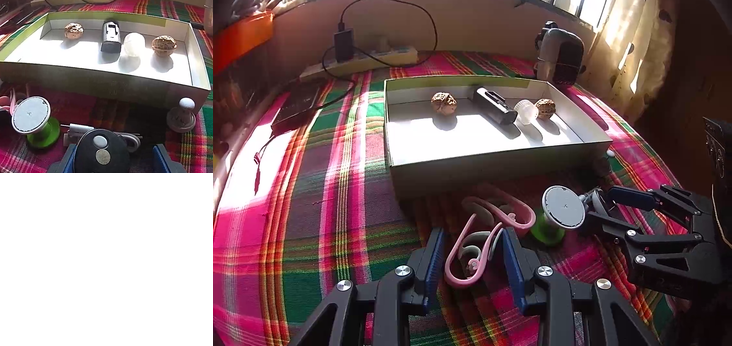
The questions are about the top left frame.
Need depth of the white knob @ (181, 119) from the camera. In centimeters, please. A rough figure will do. 12
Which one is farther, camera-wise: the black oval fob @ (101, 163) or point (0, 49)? point (0, 49)
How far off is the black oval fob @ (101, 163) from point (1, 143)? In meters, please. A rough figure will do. 0.11
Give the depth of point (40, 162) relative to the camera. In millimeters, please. 117
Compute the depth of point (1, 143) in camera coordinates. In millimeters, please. 130
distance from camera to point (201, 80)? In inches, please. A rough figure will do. 6
